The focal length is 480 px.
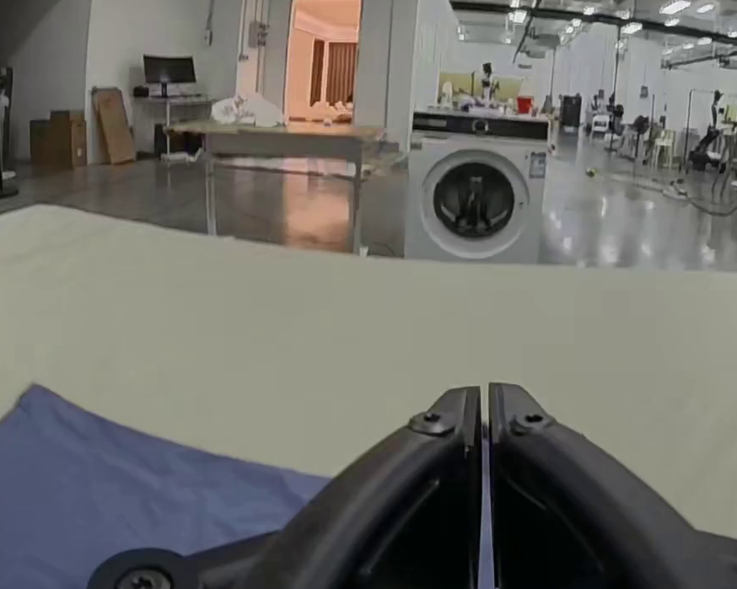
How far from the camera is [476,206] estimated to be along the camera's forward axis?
2141 millimetres

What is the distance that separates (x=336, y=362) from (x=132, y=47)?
6259 mm

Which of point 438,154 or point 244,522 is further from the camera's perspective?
point 438,154

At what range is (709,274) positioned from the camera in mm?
841

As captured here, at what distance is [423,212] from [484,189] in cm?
30.6

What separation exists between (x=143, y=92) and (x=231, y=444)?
20.592ft

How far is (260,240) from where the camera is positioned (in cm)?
294.5

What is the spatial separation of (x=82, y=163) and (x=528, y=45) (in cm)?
670.6

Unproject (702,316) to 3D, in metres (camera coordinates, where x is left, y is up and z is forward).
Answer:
(-0.547, -0.063, 0.669)

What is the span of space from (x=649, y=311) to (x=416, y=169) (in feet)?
4.630

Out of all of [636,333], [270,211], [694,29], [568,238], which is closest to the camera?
[636,333]

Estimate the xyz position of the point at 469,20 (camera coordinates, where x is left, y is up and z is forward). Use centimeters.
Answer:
(-152.6, 452.2, 690.8)

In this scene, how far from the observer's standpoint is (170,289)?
0.794m

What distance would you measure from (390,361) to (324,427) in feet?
0.490

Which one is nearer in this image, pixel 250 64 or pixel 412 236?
pixel 412 236

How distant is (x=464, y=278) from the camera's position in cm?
88.5

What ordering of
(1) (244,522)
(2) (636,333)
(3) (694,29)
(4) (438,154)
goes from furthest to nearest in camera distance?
(3) (694,29), (4) (438,154), (2) (636,333), (1) (244,522)

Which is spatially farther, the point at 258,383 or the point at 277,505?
the point at 258,383

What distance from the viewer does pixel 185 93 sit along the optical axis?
18.812ft

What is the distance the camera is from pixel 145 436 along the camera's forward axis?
46.0 cm

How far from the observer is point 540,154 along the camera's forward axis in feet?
5.970

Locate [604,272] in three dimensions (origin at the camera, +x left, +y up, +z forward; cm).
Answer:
(-46.8, 3.1, 88.1)

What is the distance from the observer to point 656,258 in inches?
106.04
